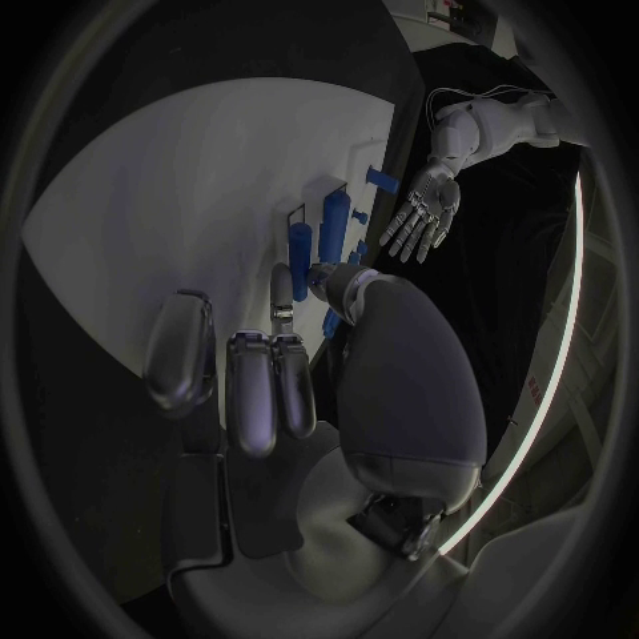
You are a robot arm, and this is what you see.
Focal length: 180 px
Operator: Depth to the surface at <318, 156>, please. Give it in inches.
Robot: Around 4.1 inches.
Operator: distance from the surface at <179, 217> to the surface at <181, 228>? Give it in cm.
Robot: Around 0.4 centimetres.
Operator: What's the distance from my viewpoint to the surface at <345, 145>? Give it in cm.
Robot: Around 12.2 centimetres.
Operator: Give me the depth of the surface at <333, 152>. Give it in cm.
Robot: Around 11.4 centimetres.
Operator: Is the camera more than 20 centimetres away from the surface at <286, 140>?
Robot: No.
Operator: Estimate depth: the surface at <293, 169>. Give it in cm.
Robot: Around 9.2 centimetres.
